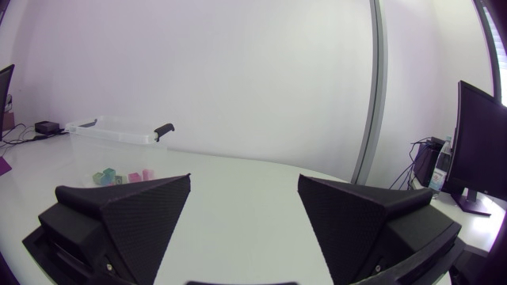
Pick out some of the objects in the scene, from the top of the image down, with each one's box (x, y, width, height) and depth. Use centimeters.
- clear plastic bin: [66, 116, 108, 71], 31.2 cm
- green block: [103, 168, 13, 16], 32.8 cm
- pink block: [143, 169, 11, 12], 34.6 cm
- pink block: [128, 173, 14, 10], 33.3 cm
- green block: [93, 173, 15, 13], 33.1 cm
- green block: [114, 175, 14, 9], 33.3 cm

